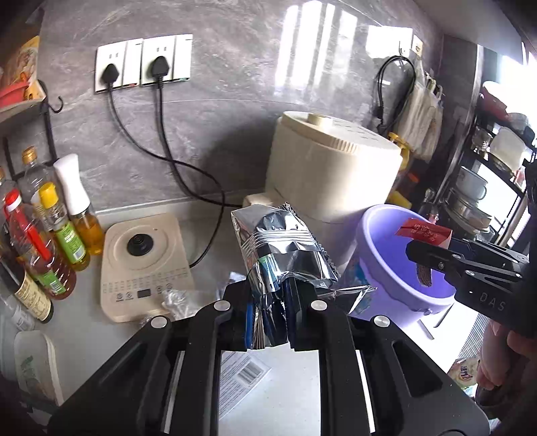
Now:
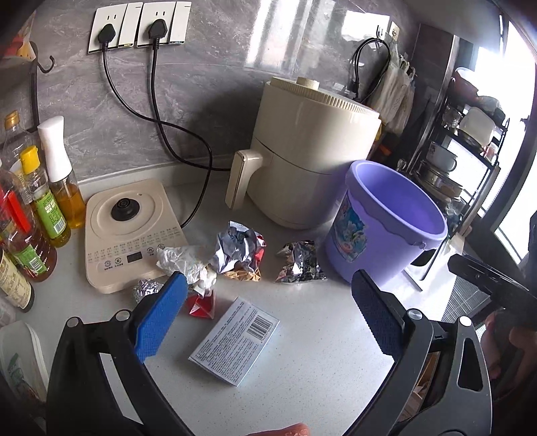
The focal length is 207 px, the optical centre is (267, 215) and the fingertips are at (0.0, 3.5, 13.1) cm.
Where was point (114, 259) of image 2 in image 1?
[126, 292]
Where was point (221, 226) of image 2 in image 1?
[231, 266]
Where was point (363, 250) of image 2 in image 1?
[367, 308]
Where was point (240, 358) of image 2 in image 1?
[226, 397]
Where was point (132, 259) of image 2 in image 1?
[142, 295]
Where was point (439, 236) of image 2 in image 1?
[446, 300]
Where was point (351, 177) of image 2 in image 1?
[360, 230]
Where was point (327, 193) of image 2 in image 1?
[338, 241]
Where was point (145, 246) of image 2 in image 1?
[155, 283]
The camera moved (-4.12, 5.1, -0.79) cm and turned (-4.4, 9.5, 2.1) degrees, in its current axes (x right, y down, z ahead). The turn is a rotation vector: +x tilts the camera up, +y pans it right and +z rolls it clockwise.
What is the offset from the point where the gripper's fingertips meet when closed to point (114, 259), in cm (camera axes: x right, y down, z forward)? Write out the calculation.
In image 1: (126, 292)
Lens distortion: too large to triangulate
Depth ~ 23.2 cm
Right of the camera ~ -21.9 cm
Down from the camera ~ 6.3 cm
From the fingertips = (right, down, depth) - fingertips = (-21.9, 6.3, 23.2) - (0.0, 3.5, 13.1) = (-21.9, 2.8, 10.1) cm
If I closed now, would that point be between the fingertips? no
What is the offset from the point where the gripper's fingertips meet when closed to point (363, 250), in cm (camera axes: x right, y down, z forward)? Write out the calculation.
In image 1: (367, 308)
Lens distortion: too large to triangulate
Depth ~ 27.3 cm
Right of the camera ~ 13.8 cm
Down from the camera ~ 5.1 cm
From the fingertips = (right, down, depth) - fingertips = (13.8, 5.1, 27.3) - (0.0, 3.5, 13.1) = (13.8, 1.6, 14.2) cm
If I closed now, would that point be between the fingertips? no
